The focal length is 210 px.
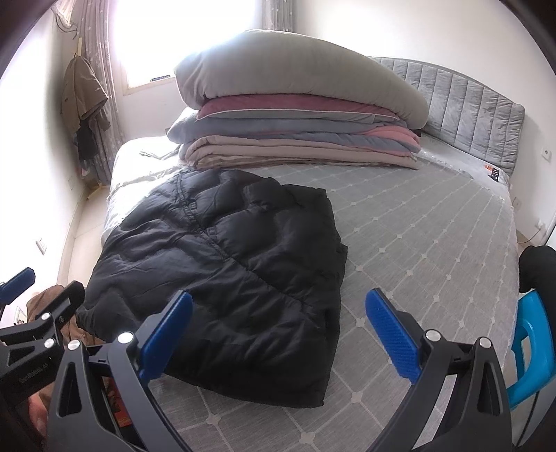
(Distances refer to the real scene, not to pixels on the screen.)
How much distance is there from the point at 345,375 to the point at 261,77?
0.57 meters

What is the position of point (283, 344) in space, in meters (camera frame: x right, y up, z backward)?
(0.002, -0.070, -0.126)

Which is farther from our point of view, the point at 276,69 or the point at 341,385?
the point at 276,69

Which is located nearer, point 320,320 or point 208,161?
point 320,320

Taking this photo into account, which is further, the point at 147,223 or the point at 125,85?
the point at 125,85

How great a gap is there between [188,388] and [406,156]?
770 millimetres

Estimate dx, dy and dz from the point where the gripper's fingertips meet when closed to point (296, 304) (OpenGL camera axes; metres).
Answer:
(0.011, -0.014, -0.022)

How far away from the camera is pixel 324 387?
12.4 cm

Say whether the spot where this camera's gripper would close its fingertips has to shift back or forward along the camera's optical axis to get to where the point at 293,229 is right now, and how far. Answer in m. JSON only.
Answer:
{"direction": "forward", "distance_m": 0.078}

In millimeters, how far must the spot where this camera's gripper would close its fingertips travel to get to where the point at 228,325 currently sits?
43

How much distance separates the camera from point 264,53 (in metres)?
0.37

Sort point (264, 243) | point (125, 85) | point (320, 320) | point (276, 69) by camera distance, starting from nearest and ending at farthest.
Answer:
point (320, 320) → point (264, 243) → point (276, 69) → point (125, 85)

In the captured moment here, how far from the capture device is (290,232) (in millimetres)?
203

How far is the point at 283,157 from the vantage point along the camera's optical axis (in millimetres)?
526

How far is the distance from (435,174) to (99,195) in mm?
2350

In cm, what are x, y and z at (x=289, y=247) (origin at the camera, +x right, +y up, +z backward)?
(0.8, -1.1, -18.6)

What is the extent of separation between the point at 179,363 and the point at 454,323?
1.040ft

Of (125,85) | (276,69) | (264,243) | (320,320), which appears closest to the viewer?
(320,320)

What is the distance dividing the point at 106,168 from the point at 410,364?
91.45 inches

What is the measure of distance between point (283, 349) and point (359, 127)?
62.9 cm

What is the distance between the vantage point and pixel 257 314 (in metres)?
0.14

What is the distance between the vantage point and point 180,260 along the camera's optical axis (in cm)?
16.3

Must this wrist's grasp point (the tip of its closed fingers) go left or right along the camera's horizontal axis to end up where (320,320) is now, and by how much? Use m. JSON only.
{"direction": "right", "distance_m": 0.028}

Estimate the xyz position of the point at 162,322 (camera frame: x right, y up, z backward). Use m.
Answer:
(-0.052, -0.038, -0.079)

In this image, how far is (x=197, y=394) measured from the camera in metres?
0.14

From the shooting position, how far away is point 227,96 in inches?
16.75

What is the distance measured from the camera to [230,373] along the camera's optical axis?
115mm
